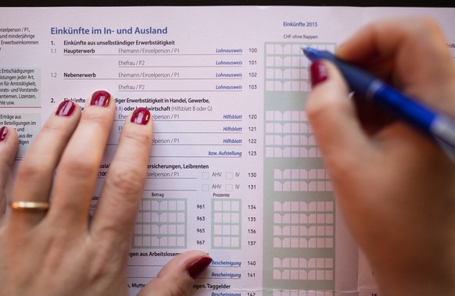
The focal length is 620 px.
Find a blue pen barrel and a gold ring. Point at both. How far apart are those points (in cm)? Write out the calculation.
Blue pen barrel: at (387, 97), depth: about 30.0 cm
Gold ring: at (30, 205), depth: about 32.6 cm
Difference across the image: about 19.0 cm
Depth difference = 32.6 - 30.0 = 2.6 cm
Straight-line distance = sqrt(difference across the image^2 + depth difference^2) = sqrt(19.0^2 + 2.6^2) = 19.2 cm
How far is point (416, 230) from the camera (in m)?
0.30
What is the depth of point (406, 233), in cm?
30.0
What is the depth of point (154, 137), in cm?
35.4
